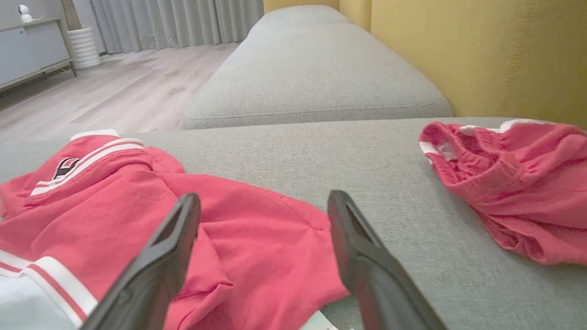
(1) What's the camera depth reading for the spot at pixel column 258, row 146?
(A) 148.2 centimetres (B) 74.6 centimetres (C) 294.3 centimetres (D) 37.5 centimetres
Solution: D
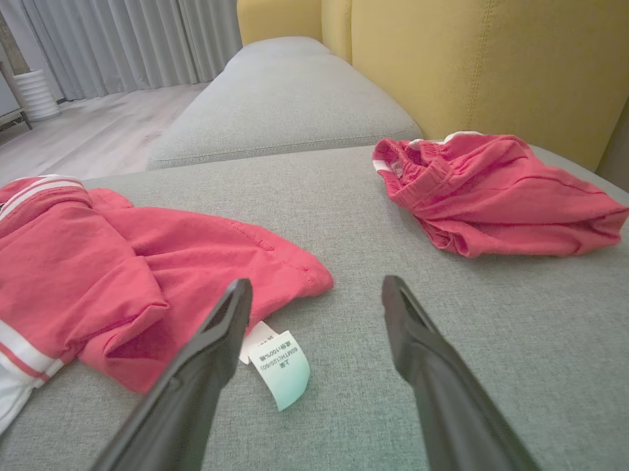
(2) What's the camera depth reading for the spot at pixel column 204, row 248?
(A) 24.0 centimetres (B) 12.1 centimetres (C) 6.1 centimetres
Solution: A
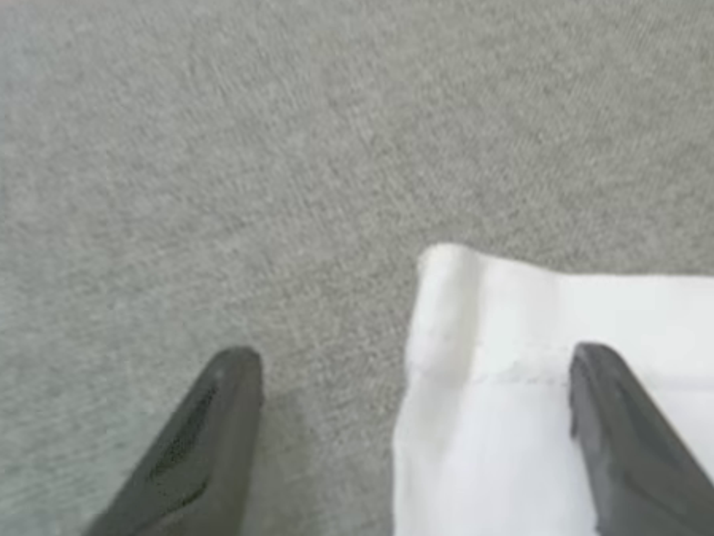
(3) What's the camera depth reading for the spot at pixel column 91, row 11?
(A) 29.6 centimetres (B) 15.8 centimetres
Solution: B
